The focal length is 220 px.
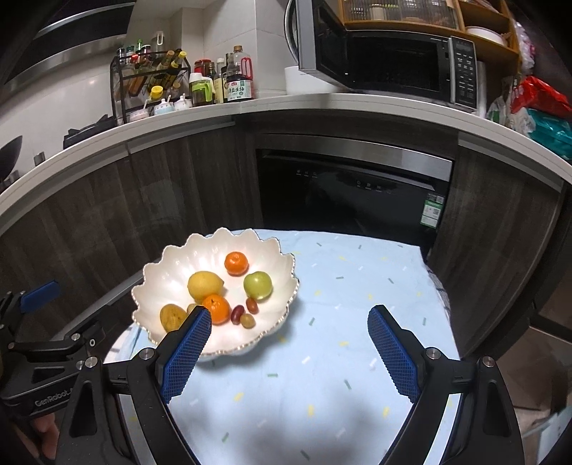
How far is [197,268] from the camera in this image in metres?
0.418

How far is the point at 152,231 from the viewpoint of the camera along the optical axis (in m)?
0.523

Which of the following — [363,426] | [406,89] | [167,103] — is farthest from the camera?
[167,103]

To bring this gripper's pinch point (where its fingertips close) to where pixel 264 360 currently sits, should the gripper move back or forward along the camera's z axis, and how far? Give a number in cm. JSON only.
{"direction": "forward", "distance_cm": 15.3}

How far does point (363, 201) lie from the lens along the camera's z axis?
55.2cm

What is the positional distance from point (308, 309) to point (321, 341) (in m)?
0.064

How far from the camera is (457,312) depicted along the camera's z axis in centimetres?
50.7

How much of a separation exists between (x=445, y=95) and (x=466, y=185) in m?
0.317

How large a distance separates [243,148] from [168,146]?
281 mm

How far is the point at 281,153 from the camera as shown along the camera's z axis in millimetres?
633

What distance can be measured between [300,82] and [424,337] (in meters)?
0.880

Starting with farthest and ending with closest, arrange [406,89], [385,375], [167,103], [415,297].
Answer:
[167,103]
[406,89]
[415,297]
[385,375]

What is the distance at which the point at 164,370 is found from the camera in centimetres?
6.3

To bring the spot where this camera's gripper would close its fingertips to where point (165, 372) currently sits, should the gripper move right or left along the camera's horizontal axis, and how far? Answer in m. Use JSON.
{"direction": "left", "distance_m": 0.047}

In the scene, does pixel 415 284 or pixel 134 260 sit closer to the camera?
pixel 415 284

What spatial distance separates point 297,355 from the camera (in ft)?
0.944

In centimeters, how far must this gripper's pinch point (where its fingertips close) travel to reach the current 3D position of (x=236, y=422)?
20.6

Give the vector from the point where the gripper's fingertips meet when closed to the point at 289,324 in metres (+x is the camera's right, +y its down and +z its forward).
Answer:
(0.000, 0.087, 0.204)

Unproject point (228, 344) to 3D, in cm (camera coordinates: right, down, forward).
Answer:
(-8.9, 14.4, 29.4)

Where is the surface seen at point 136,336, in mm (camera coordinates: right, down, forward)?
(-264, 156, 293)

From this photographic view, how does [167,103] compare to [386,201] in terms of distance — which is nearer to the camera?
[386,201]

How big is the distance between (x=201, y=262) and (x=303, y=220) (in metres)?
0.387

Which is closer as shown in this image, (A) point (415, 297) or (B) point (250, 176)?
(A) point (415, 297)

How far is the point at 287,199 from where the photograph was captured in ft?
2.332

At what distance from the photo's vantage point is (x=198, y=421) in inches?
7.75

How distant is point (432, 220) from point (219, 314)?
0.504 metres

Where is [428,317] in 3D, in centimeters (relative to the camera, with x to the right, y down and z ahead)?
(23.6, 12.0, 30.4)
